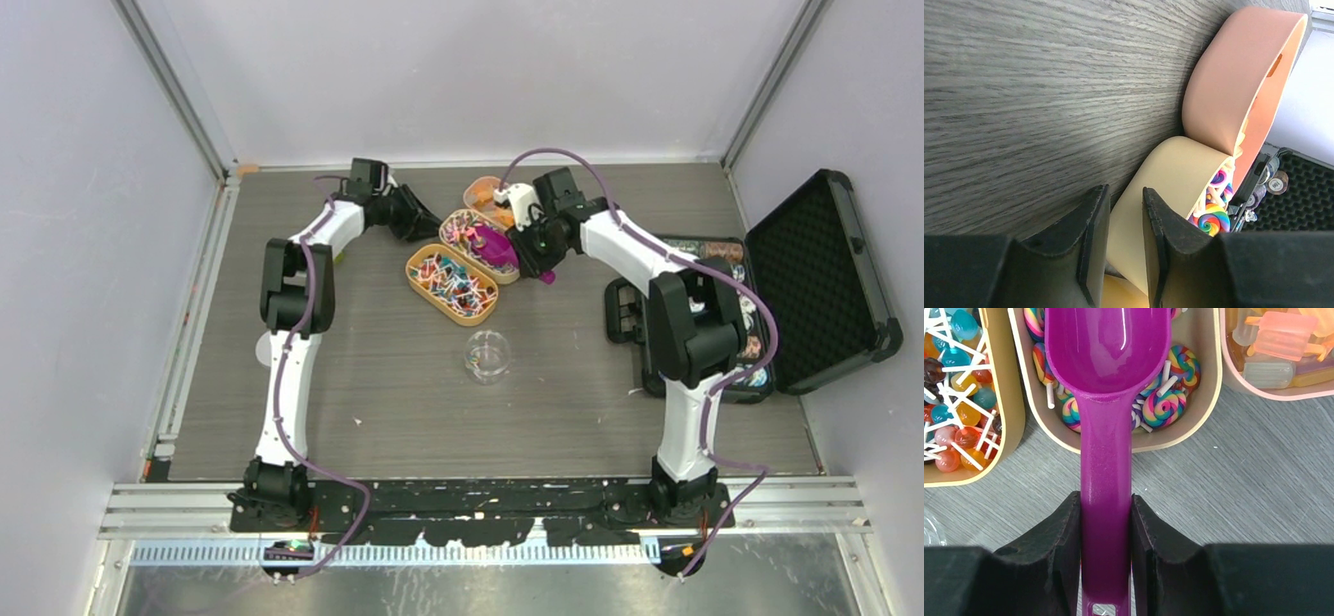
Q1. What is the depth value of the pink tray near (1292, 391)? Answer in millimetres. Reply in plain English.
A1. Maybe 158 millimetres.

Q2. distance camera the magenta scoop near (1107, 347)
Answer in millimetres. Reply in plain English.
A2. 139 millimetres.

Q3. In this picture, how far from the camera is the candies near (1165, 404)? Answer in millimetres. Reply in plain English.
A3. 165 millimetres.

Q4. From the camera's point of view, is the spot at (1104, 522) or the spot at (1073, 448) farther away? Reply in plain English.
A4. It would be the spot at (1073, 448).

